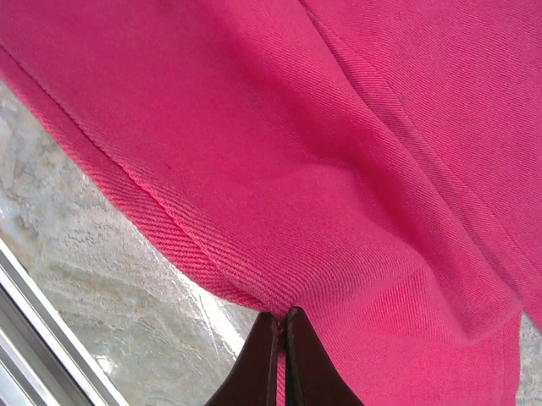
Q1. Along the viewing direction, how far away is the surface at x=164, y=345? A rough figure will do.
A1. 0.25 m

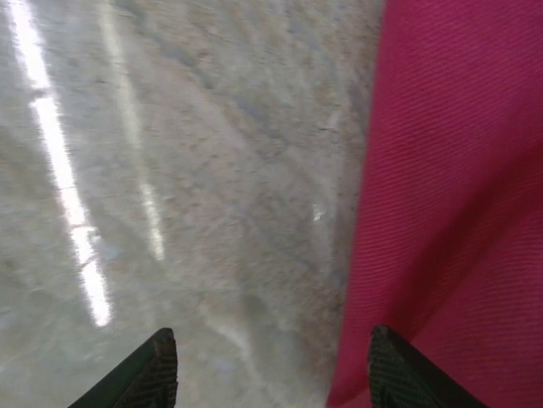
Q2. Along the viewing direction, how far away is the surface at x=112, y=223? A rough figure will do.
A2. 0.13 m

